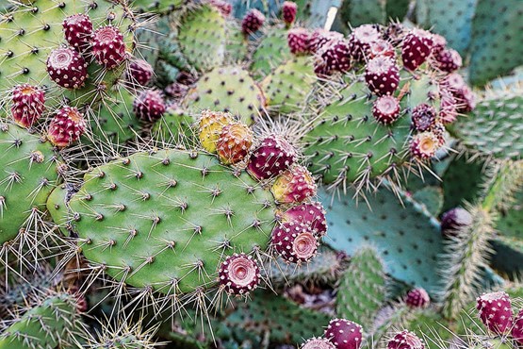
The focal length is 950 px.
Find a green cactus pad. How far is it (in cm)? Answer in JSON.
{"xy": [170, 218], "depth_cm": 115.0}
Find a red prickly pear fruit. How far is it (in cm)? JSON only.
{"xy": [271, 157], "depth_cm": 112.5}
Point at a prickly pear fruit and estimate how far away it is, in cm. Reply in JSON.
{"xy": [495, 311], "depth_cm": 106.6}
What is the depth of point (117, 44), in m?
1.201
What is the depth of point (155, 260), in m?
1.143
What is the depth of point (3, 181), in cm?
116.8
